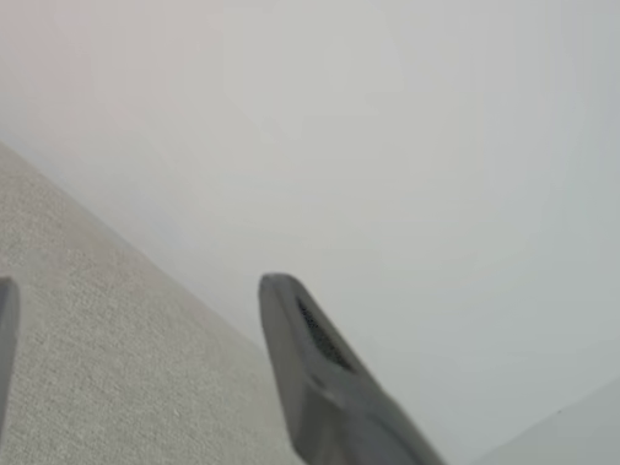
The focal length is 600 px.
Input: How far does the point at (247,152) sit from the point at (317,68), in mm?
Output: 102mm
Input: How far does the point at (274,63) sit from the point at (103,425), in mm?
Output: 377mm
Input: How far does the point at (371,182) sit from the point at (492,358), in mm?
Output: 304mm
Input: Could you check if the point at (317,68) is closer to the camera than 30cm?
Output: no
